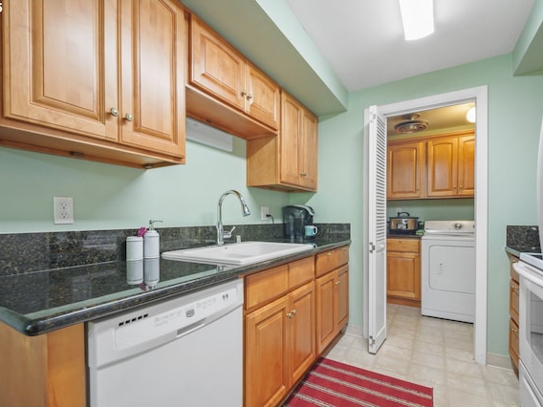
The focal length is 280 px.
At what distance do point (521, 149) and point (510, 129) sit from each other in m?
0.17

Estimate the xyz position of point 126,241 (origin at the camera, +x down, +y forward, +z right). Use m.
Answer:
(0.18, 1.31, -0.69)

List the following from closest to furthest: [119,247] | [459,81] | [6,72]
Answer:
[6,72], [119,247], [459,81]

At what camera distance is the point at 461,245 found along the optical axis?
10.1ft

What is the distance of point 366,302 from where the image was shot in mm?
2508

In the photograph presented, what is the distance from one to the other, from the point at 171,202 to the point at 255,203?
895mm

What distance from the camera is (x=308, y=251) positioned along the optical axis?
1772 millimetres

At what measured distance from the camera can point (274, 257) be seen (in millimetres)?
1442

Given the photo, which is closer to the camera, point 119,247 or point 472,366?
point 119,247

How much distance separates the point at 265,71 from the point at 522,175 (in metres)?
2.02

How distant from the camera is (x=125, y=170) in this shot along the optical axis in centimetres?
140

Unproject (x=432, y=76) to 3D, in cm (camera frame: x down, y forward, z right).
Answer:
(-109, 245, 138)

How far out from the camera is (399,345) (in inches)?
95.9

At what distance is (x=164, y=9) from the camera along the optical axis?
1229mm

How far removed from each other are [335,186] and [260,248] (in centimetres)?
110

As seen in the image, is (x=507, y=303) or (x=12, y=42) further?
(x=507, y=303)

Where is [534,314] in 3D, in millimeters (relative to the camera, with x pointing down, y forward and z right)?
(513, 1329, 1211)

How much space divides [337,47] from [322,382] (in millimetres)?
2367

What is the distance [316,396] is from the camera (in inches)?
68.2

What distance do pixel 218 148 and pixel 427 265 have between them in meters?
2.72

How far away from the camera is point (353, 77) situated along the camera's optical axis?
2.54 meters

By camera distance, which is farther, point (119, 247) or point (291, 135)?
point (291, 135)

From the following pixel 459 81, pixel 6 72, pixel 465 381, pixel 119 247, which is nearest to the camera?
pixel 6 72
